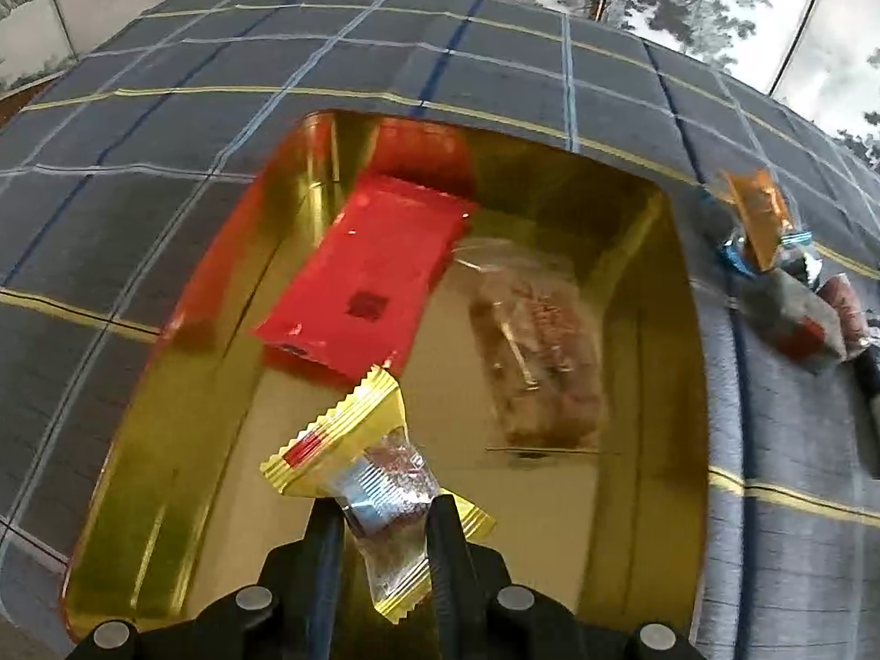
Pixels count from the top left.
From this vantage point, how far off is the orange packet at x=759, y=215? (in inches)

about 8.4 inches

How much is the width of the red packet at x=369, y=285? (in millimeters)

about 53 millimeters

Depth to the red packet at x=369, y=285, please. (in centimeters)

about 18.9 centimeters

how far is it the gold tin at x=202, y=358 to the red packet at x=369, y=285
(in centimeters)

about 7.2 centimeters

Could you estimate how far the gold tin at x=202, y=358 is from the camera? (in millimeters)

about 167 millimeters

